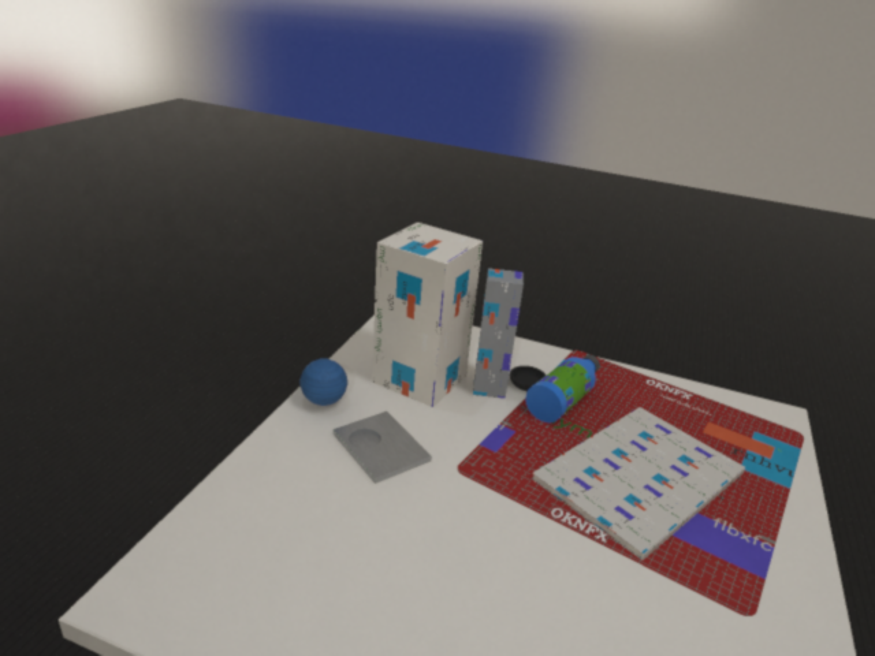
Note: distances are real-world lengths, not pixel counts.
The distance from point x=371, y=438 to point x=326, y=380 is 0.101m.
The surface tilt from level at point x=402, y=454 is 0 deg.
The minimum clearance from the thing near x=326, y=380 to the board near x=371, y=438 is 0.044m.
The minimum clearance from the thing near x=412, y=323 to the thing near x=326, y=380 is 0.052m.
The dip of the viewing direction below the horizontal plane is 29 deg.
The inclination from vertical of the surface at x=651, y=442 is 90 deg.
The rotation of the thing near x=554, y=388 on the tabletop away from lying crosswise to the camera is 52 deg.
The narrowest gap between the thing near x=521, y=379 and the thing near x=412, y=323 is 0.067m.
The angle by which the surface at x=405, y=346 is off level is 90 deg.
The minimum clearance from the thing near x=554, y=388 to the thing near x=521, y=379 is 0.009m.
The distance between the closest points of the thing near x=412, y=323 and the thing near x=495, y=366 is 0.015m.
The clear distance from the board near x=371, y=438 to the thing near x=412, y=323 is 0.056m.
